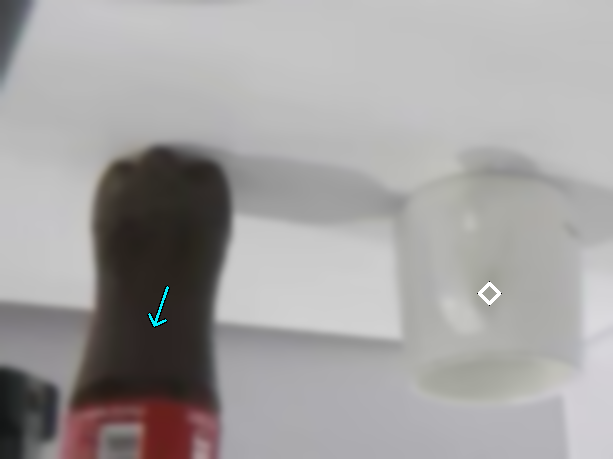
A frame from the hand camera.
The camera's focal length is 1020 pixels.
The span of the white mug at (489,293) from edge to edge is 8.6 centimetres.
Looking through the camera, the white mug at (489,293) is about 44.8 centimetres away.
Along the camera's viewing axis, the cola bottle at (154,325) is 42.5 centimetres out.
